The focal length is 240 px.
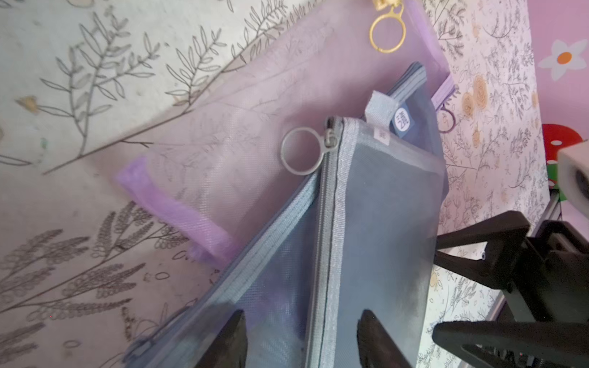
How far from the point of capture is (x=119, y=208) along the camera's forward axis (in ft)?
0.336

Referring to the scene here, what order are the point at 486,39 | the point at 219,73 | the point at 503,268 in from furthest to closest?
the point at 486,39 → the point at 503,268 → the point at 219,73

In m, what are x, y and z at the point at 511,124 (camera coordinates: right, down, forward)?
(0.310, -0.080, 0.329)

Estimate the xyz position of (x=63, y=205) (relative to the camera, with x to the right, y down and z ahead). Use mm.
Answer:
(-85, 7, 94)

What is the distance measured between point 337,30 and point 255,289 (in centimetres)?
15.8

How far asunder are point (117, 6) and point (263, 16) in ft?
0.216

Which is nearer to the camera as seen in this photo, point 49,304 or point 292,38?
point 49,304

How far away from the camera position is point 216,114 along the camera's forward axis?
12.1 centimetres

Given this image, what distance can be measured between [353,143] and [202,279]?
0.333 feet

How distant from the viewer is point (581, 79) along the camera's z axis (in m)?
0.382

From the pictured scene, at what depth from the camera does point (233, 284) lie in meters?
0.118

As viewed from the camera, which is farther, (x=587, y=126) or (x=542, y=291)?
(x=587, y=126)

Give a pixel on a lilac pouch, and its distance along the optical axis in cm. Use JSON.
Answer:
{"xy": [230, 137], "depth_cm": 12.4}

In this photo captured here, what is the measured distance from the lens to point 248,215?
0.422 ft

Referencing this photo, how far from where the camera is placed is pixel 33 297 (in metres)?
0.090

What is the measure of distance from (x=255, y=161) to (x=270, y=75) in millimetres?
46

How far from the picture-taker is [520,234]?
168 mm

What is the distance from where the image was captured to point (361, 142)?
14.0 cm
